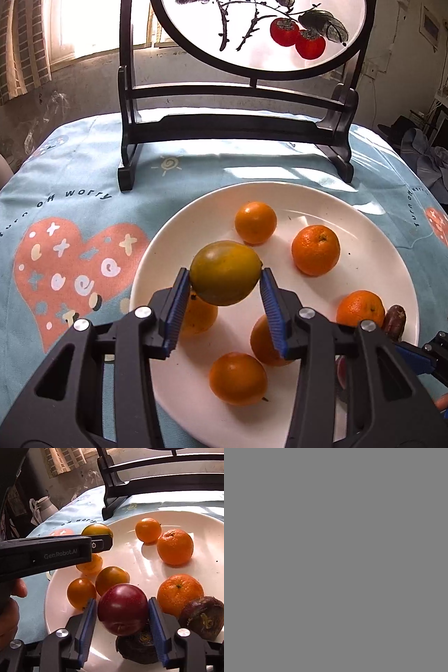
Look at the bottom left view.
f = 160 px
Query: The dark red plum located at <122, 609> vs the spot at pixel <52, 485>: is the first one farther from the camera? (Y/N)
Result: N
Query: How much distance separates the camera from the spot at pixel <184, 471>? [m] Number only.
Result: 0.784
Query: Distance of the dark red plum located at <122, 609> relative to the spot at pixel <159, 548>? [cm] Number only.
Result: 11.7
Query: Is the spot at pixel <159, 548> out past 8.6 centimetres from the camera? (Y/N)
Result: Y
